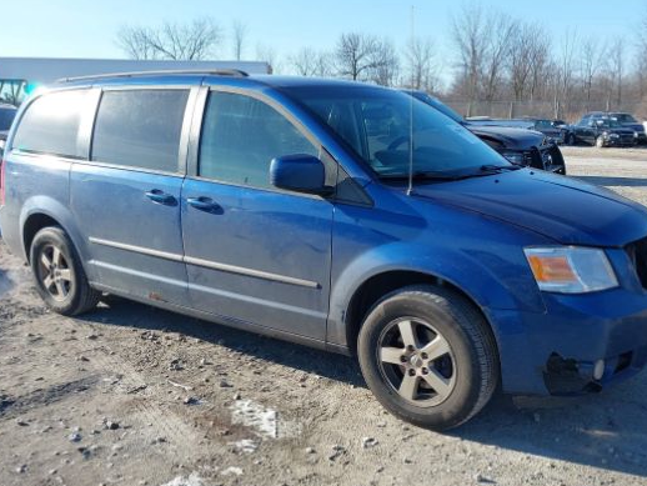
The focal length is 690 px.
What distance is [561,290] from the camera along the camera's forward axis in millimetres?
3221

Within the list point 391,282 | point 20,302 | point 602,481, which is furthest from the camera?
point 20,302

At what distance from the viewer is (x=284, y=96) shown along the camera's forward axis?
416 cm

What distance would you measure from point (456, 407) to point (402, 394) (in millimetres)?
324

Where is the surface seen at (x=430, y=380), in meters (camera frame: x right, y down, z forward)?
(0.56, 0.72, 3.56)

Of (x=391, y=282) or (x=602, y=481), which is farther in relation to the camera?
(x=391, y=282)

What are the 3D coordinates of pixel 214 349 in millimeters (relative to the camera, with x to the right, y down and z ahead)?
(-777, 756, 4880)

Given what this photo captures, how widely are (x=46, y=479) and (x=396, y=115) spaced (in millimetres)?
2981

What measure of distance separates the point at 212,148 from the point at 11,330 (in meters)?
2.38

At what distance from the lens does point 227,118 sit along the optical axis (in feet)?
14.4

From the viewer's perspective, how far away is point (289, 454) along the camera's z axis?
3.46m

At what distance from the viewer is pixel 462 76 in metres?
59.5

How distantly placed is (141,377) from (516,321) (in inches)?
96.4

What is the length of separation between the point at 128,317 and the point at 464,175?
304 centimetres

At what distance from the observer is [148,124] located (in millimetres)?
4818

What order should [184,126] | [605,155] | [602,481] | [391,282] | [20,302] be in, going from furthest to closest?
[605,155] → [20,302] → [184,126] → [391,282] → [602,481]

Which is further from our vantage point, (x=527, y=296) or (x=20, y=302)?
(x=20, y=302)

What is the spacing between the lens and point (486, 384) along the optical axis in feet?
11.2

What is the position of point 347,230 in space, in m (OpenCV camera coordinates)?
(0.13, -0.07, 3.72)

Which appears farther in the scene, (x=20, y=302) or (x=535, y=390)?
(x=20, y=302)

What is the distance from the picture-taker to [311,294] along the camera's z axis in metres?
3.93

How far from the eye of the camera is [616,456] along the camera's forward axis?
335 centimetres

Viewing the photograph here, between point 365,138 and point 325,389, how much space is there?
155cm
